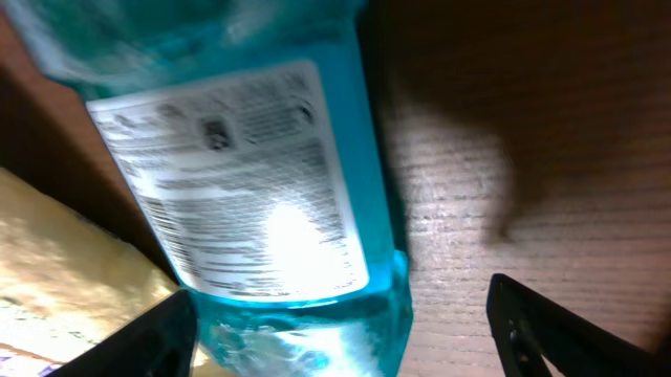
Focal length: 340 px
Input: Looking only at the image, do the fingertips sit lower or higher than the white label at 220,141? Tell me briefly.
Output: The fingertips are lower in the image.
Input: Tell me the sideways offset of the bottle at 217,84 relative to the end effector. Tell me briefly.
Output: The off-center distance of the bottle at 217,84 from the gripper centerline is 2.0 centimeters left.
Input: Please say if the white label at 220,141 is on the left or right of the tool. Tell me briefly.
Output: With the gripper as reference, the white label at 220,141 sits to the left.
